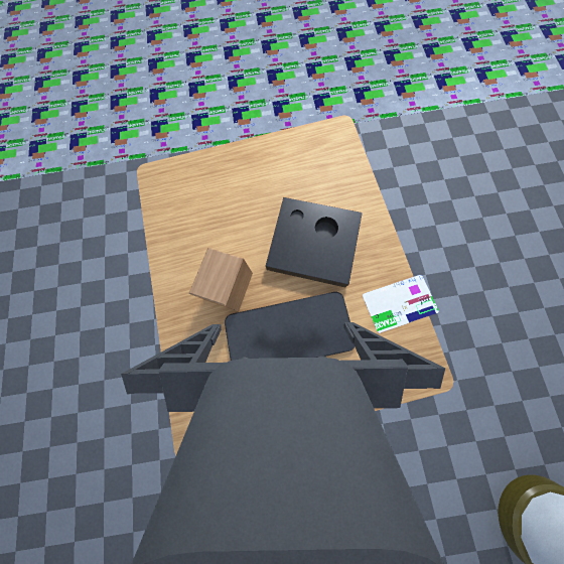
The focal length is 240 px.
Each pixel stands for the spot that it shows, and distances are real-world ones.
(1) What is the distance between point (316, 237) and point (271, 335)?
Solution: 143mm
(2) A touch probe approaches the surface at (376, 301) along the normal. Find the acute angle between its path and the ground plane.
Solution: 90°
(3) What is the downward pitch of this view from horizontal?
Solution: 78°
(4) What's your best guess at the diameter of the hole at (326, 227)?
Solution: 32mm
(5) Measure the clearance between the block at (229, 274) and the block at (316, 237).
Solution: 20mm
